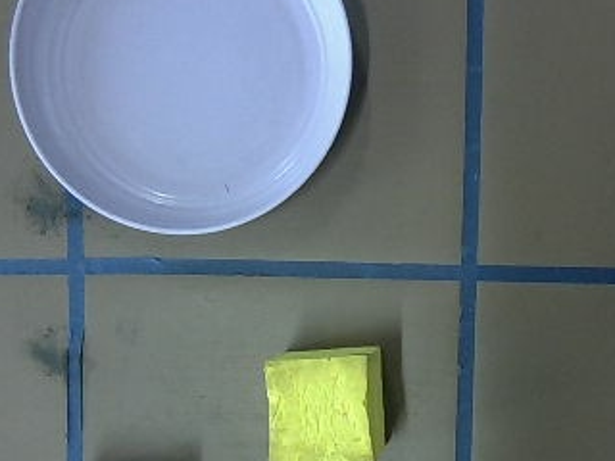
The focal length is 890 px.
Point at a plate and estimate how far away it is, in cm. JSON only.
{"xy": [181, 37], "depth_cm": 53.2}
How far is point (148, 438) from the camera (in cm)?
55.1
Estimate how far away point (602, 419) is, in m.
0.543
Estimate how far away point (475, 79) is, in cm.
53.2
